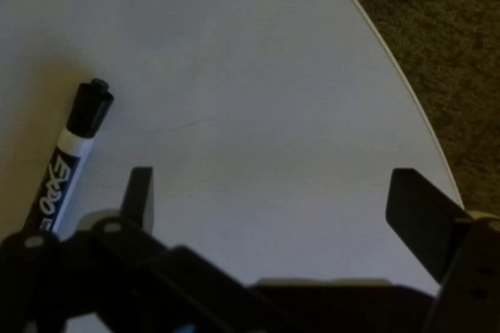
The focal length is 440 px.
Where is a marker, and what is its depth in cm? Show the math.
Location: (57, 175)
Edges: (53, 151), (83, 163)
Size in the image = sqrt((83 - 53)^2 + (163 - 151)^2) = 32 px
True size: about 1.7 cm
Depth = focal length * true size / size in the image = 440 * 1.7 / 32 = 23.4 cm
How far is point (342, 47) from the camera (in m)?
0.241
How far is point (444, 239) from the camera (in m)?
0.121
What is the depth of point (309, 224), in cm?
28.6
